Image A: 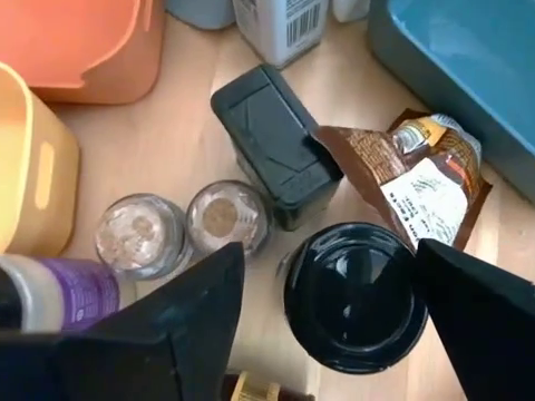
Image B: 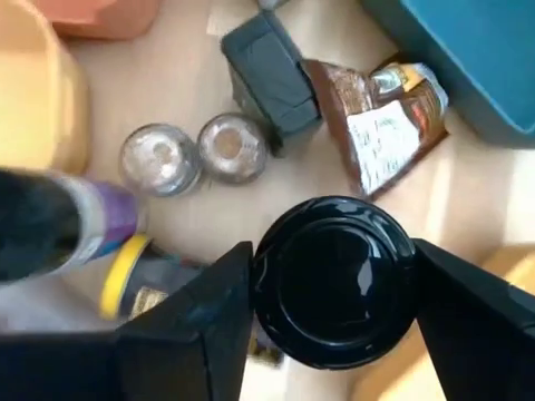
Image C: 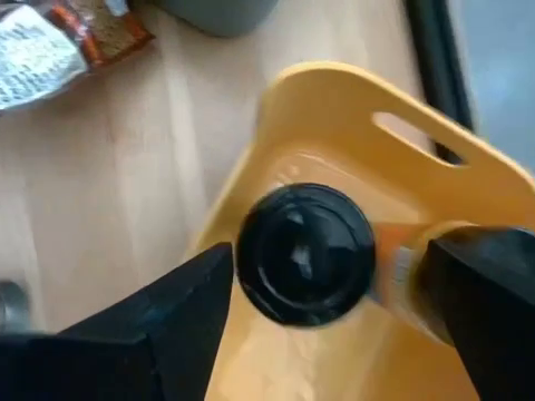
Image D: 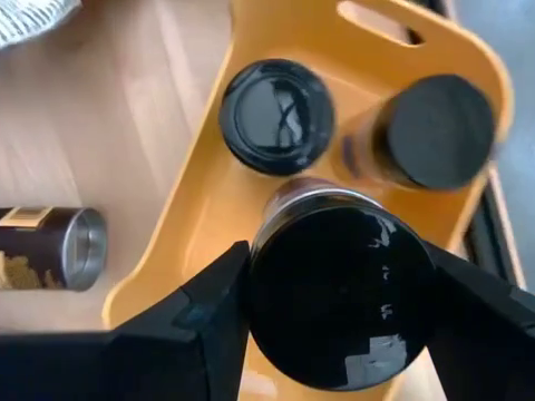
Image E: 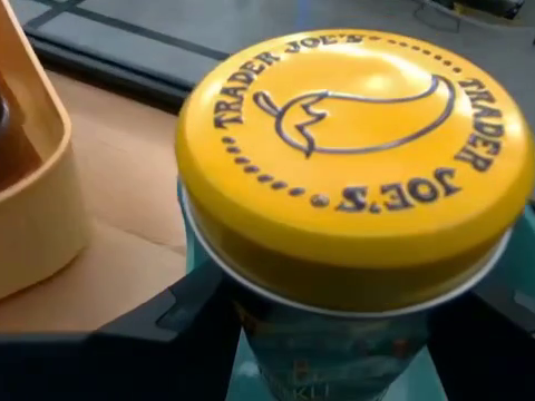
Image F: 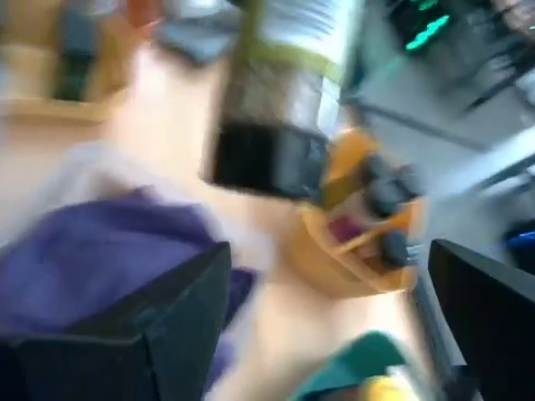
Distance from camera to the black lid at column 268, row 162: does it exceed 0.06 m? yes
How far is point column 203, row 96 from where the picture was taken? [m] about 0.483 m
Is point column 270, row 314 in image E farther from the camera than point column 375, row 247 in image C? no
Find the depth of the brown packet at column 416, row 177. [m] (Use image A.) about 0.164 m
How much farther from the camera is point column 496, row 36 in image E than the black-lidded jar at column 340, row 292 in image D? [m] 2.144 m
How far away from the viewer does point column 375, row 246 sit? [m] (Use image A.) about 0.108 m
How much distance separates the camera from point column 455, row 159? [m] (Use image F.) about 3.050 m
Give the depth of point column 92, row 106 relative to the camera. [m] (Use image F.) about 0.351 m
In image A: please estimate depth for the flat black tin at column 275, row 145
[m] about 0.142 m
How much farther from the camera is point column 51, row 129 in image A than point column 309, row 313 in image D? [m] 0.102 m
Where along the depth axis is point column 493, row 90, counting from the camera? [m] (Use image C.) about 1.118 m
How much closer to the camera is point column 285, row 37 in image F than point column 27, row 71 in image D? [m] 0.124 m
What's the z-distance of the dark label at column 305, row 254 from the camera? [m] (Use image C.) about 0.109 m
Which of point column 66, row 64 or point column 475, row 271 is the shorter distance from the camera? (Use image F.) point column 475, row 271
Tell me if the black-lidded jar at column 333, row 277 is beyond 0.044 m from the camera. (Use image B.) yes
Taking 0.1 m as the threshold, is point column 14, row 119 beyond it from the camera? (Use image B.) yes
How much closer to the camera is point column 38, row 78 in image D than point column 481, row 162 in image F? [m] 3.089 m
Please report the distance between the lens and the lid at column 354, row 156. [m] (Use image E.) about 0.052 m
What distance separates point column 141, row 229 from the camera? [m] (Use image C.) about 0.212 m
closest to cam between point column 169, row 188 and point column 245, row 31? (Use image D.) point column 245, row 31
